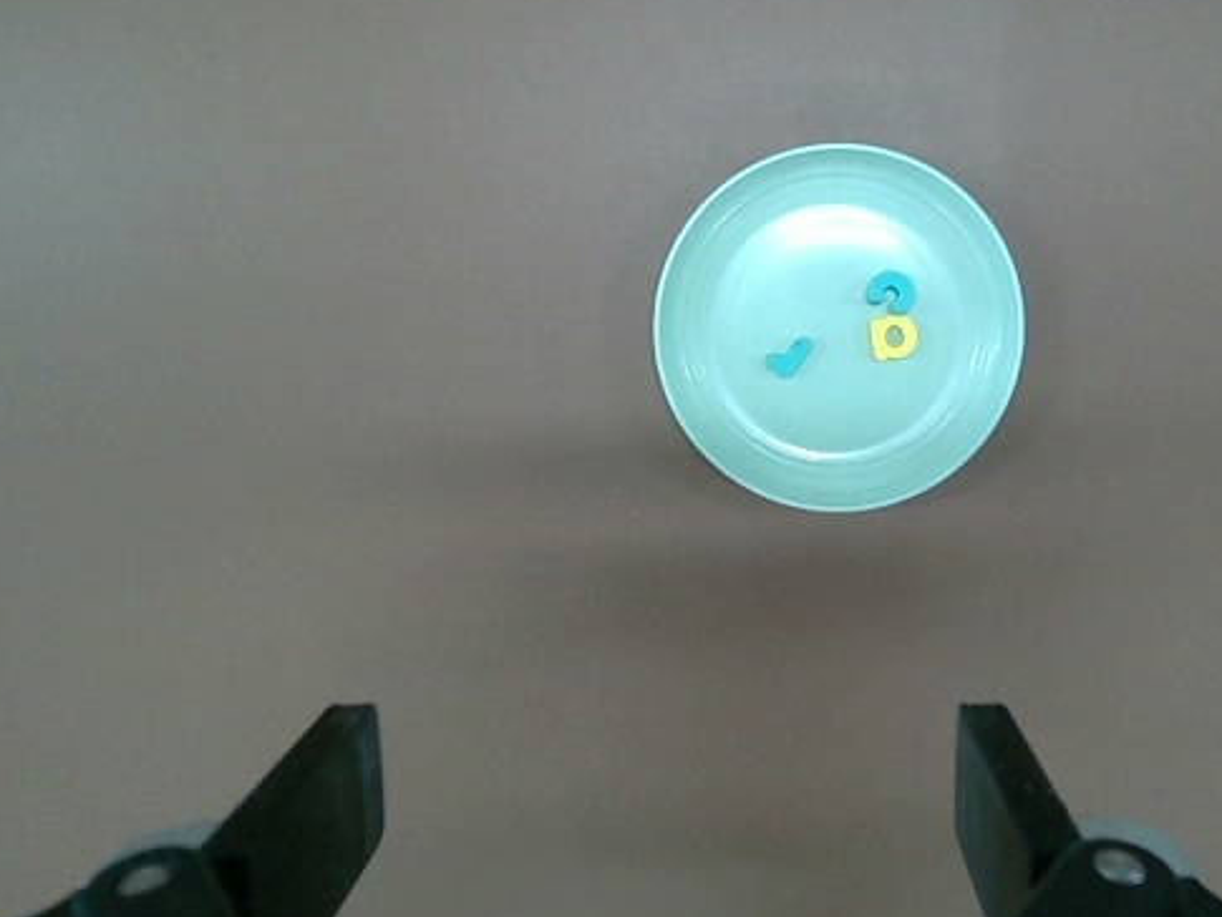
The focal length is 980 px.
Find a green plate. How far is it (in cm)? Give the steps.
Location: (840, 296)
Opposite edges: (837, 144), (837, 510)
Span in pixels = 510 - 144 = 366 px
Actual span ~ 19.7 cm
Distance = focal length * actual span / span in pixels = 980 * 19.7 / 366 = 52.7 cm
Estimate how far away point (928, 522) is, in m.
0.555
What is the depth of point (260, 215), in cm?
55.6
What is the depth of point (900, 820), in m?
0.575
